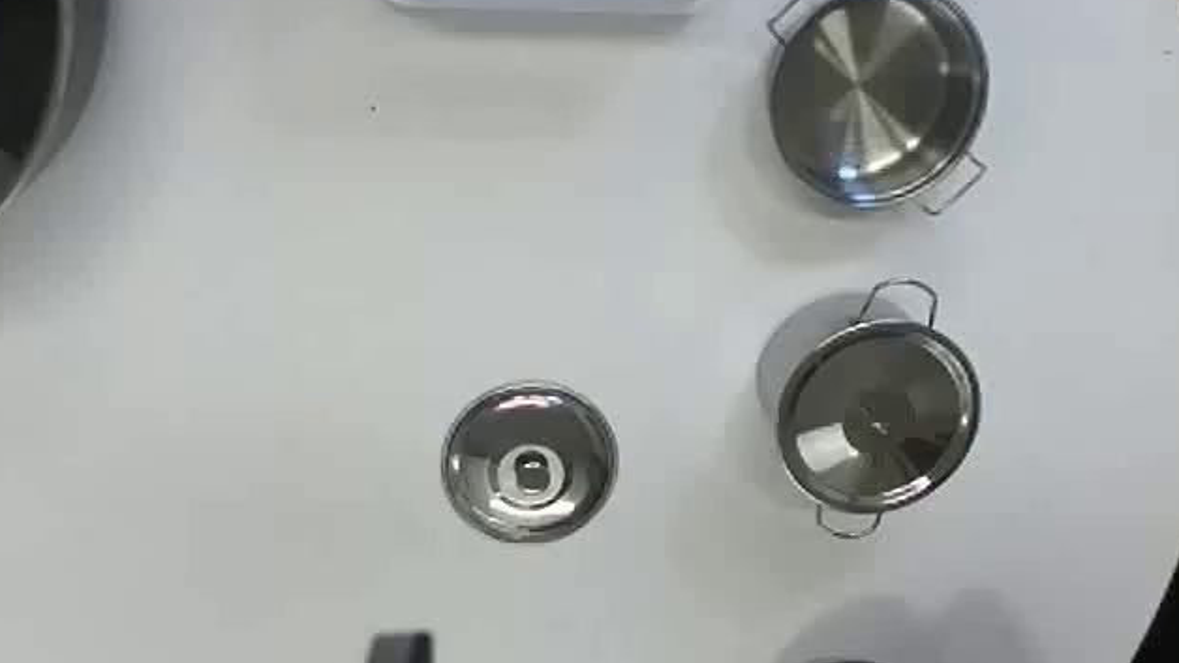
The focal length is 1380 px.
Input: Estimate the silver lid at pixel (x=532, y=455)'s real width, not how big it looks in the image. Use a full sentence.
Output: From the image, the width of the silver lid at pixel (x=532, y=455) is estimated at 3.6 inches.
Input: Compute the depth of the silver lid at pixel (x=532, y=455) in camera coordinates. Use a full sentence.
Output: The silver lid at pixel (x=532, y=455) sits 28.6 inches from the camera.
